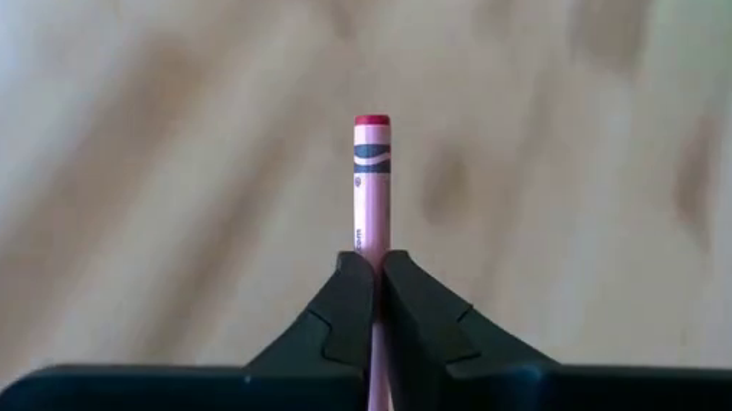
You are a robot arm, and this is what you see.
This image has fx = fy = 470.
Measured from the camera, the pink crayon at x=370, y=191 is 10.2 centimeters away.
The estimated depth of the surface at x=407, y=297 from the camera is 8.0 centimeters.
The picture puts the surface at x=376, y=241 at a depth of 10.2 centimeters.
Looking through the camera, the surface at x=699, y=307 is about 20.6 centimeters away.
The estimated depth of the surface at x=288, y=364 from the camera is 5.8 centimeters.
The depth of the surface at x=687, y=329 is 20.1 centimeters.
